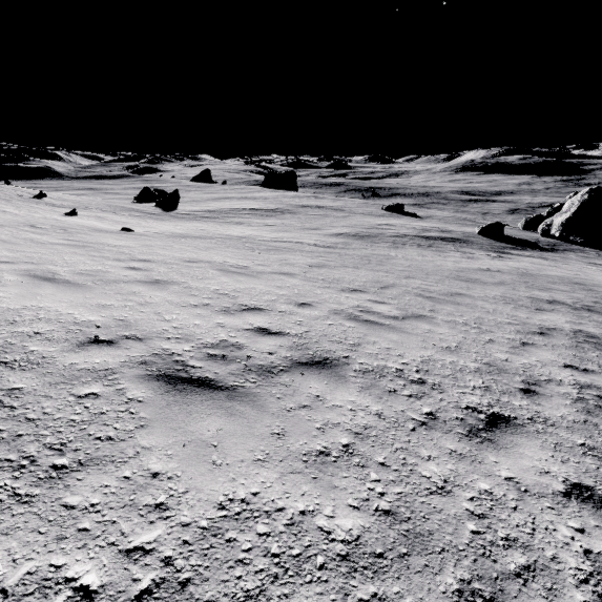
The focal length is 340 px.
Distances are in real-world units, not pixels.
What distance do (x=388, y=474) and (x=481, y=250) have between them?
78.6ft

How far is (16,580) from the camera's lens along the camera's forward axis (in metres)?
1.66

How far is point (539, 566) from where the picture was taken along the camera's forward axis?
2.45 meters

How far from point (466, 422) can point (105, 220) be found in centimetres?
2274

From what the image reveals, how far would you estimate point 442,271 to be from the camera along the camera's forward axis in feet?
48.5

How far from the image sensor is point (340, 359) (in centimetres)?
496

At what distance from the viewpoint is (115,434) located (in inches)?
105

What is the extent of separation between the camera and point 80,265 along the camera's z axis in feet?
23.3

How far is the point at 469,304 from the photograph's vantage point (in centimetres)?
1015

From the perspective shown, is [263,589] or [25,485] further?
[25,485]

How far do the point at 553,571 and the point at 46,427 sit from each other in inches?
150

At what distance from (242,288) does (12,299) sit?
4108 millimetres

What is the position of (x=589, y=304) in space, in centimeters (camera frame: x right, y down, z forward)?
(1012, 8, 1222)

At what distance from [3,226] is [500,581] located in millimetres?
14386

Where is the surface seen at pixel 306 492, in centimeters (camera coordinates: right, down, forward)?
(4, 143, 258)

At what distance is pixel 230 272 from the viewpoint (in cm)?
903

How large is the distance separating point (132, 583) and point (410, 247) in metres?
21.6

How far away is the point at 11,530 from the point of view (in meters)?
1.86

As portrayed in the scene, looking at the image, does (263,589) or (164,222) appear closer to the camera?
(263,589)

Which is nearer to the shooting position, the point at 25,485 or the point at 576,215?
the point at 25,485

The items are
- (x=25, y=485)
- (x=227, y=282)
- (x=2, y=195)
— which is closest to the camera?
(x=25, y=485)

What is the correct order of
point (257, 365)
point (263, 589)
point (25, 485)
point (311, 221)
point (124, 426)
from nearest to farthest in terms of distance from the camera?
point (263, 589) < point (25, 485) < point (124, 426) < point (257, 365) < point (311, 221)

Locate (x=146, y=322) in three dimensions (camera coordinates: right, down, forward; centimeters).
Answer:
(-229, 30, 491)
